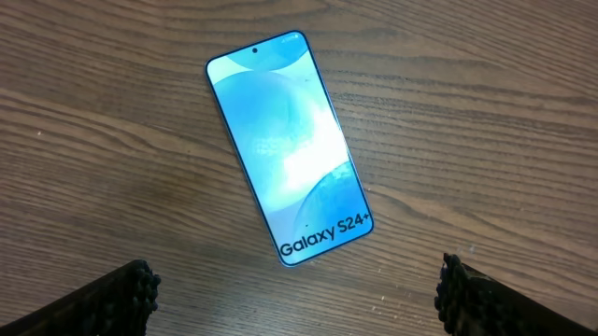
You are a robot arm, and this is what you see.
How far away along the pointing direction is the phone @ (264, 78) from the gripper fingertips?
14.6 centimeters from the fingertips.
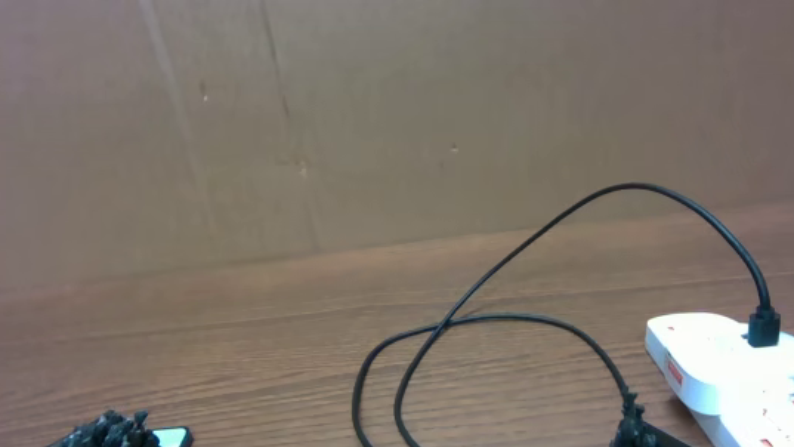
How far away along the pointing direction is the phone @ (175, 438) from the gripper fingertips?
20.0 centimeters from the fingertips.
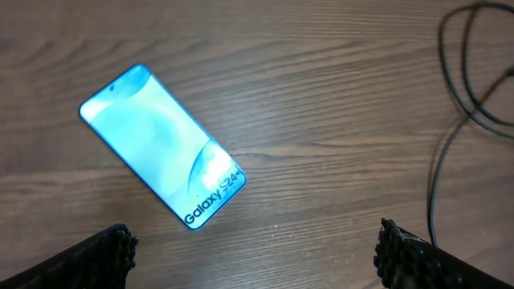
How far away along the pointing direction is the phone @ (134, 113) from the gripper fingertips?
16.0 centimeters from the fingertips.
